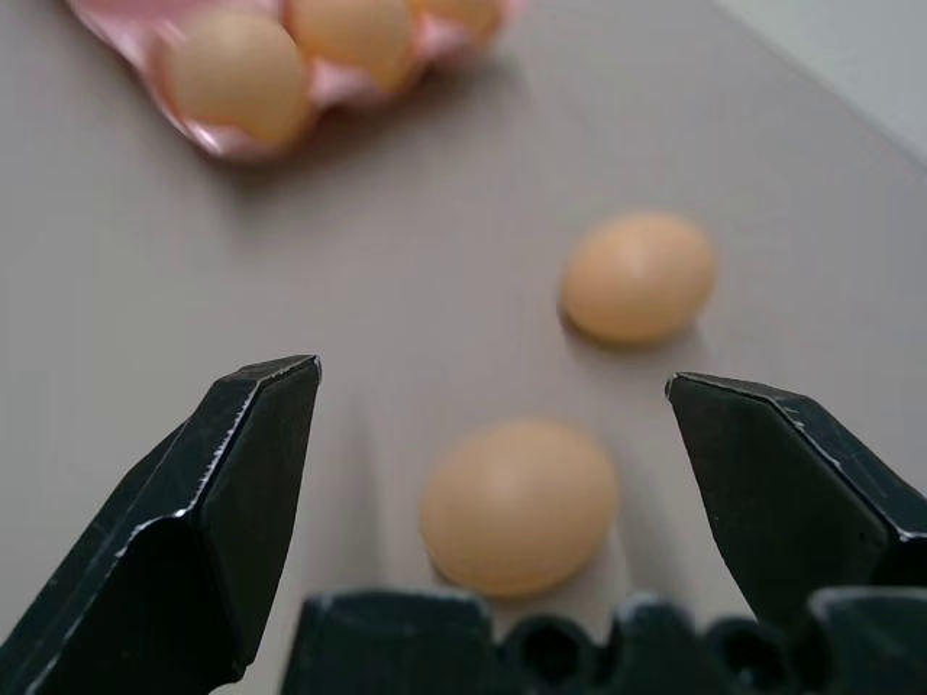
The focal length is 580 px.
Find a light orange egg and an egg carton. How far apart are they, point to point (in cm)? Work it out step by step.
Light orange egg: pixel (236, 68), depth ≈ 16.7 cm
Egg carton: pixel (139, 29), depth ≈ 17.9 cm
Offset in the image plane ≈ 4.0 cm
Depth offset = 17.9 − 16.7 = 1.2 cm
Total distance = √(offset in the image plane² + depth offset²) = √(4.0² + 1.2²) = 4.2 cm
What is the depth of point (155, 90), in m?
0.171
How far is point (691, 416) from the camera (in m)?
0.095
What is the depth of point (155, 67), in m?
0.172
